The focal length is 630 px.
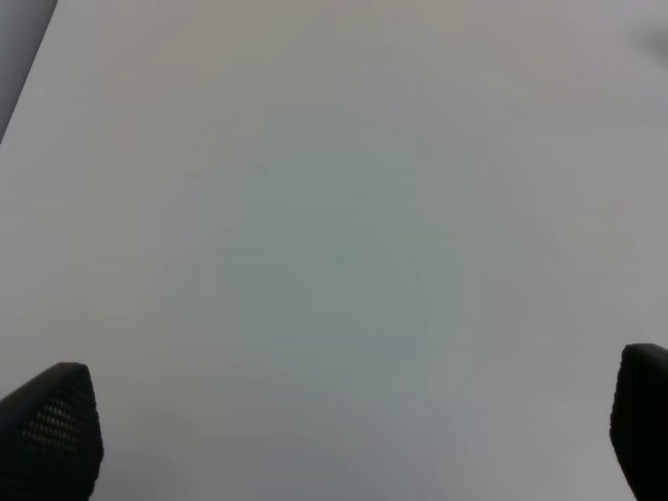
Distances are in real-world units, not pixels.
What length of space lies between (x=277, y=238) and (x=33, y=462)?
1.092 feet

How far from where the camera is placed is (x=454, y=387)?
37.1 centimetres

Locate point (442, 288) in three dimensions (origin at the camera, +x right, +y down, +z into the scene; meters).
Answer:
(0.066, 0.024, 0.406)

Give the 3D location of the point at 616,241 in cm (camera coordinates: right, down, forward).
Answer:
(18.3, -0.7, 42.2)

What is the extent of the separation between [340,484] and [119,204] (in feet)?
0.79

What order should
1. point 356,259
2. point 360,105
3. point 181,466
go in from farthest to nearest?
point 360,105 → point 356,259 → point 181,466

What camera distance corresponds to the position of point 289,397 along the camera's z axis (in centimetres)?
36.9

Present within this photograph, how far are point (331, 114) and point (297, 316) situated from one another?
6.79 inches

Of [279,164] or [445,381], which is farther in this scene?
[279,164]

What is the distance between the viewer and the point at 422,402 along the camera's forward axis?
1.203 ft

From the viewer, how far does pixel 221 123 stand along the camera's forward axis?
0.48m

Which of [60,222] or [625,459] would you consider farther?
[60,222]

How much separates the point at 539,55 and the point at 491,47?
3.9 centimetres

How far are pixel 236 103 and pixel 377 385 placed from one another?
0.817 feet

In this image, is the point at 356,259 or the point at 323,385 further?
the point at 356,259

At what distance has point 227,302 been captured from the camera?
1.321 ft

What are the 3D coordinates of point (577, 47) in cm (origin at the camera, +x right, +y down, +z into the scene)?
(19.4, -16.5, 52.0)

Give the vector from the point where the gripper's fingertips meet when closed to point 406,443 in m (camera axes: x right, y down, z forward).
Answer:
(0.034, 0.078, 0.235)

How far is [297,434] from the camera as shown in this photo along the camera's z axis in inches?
14.09

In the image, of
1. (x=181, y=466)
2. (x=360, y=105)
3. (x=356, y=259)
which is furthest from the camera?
(x=360, y=105)

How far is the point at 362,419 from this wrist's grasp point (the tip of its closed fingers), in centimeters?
25.1

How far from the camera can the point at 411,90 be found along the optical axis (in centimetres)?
49.9

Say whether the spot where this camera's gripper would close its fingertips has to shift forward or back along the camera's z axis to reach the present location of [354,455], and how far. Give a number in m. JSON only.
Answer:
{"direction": "forward", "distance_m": 0.232}

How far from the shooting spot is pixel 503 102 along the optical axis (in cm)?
49.0

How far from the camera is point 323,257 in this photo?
419 millimetres

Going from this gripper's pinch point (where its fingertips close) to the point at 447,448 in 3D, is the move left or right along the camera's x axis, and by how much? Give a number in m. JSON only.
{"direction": "right", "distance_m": 0.057}

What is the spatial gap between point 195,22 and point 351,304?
0.30 metres
